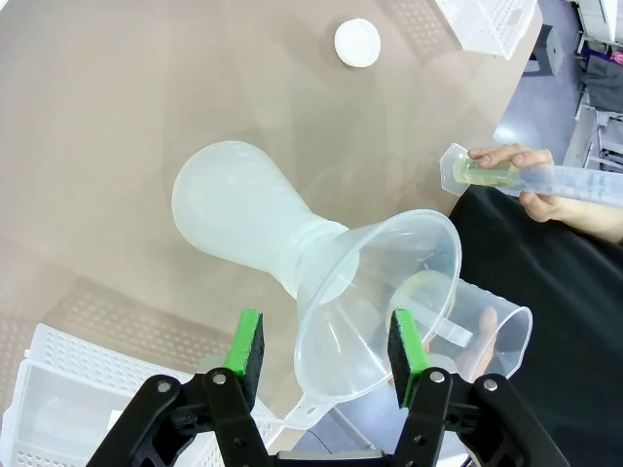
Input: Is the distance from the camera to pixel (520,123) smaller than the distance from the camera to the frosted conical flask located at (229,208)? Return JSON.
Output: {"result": false}
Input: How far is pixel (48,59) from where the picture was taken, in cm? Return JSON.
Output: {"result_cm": 19}
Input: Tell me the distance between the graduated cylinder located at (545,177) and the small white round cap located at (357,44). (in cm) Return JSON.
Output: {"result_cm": 23}
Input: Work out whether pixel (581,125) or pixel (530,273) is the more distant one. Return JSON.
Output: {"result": "pixel (581,125)"}
